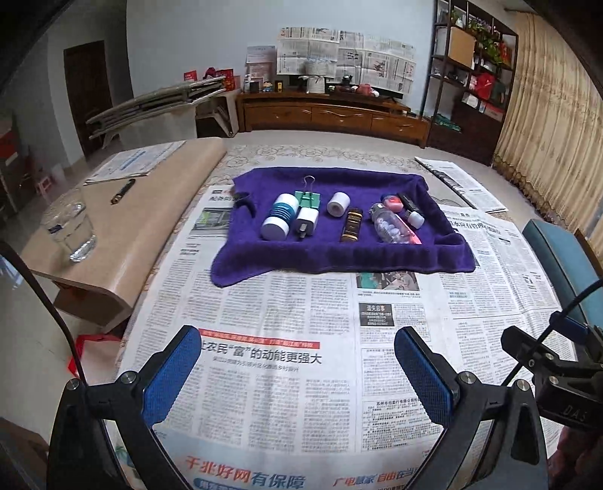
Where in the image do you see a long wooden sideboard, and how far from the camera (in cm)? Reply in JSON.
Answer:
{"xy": [332, 115], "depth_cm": 176.1}

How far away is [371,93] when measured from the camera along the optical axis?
62.02 inches

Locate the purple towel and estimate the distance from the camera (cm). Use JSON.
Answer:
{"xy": [339, 249], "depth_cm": 27.3}

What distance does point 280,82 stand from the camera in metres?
1.596

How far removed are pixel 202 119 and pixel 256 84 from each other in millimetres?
594

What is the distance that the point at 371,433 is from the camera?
16.6cm

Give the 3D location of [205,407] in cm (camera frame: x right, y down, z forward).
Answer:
(-8.9, 13.9, 17.8)

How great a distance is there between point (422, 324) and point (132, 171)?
624 mm

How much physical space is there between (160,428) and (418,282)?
0.354m

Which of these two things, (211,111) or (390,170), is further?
(211,111)

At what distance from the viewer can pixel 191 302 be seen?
10.09 inches

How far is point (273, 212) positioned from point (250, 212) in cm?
4.7

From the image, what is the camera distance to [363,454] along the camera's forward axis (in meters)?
0.151

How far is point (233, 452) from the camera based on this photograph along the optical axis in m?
0.151

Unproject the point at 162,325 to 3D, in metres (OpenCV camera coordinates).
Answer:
(-0.160, 0.074, 0.233)

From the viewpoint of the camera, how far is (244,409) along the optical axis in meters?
0.181

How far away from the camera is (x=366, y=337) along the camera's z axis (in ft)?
0.767

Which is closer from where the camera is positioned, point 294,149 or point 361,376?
point 361,376

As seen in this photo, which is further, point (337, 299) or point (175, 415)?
point (337, 299)
